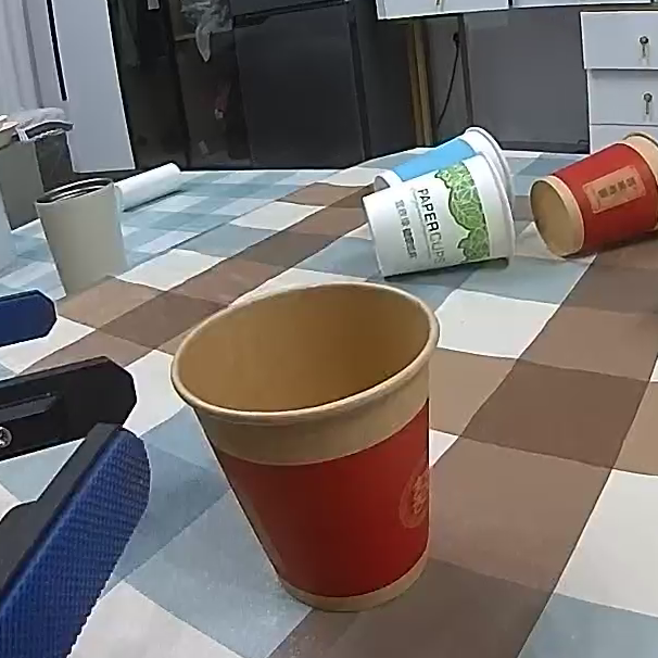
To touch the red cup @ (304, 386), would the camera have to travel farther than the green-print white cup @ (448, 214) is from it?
no
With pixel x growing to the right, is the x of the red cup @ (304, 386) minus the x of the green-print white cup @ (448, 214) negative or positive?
negative
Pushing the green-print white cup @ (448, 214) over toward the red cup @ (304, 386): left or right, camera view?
left
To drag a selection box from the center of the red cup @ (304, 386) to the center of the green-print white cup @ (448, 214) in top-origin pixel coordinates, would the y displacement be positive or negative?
negative
